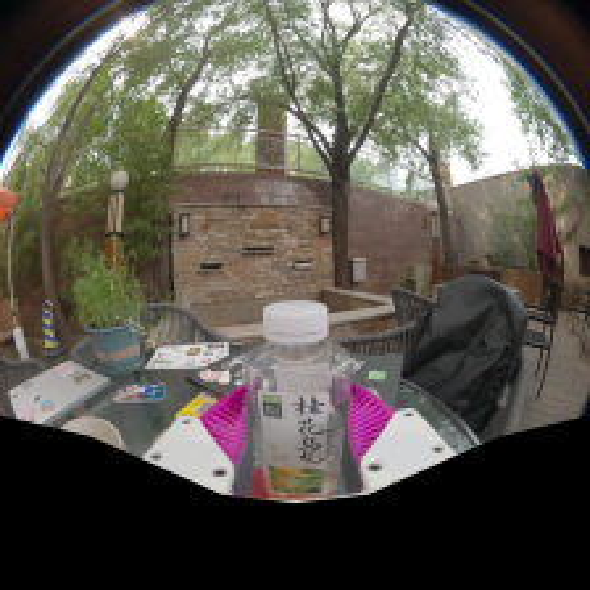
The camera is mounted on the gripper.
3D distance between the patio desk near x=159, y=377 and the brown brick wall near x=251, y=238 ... 2.98 metres
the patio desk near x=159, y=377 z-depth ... 0.41 metres
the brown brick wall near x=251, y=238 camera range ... 3.20 metres
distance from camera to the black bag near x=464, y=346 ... 0.45 metres
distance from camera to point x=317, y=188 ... 3.57 metres
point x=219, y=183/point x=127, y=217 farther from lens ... point x=219, y=183
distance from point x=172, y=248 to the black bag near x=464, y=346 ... 3.24 metres
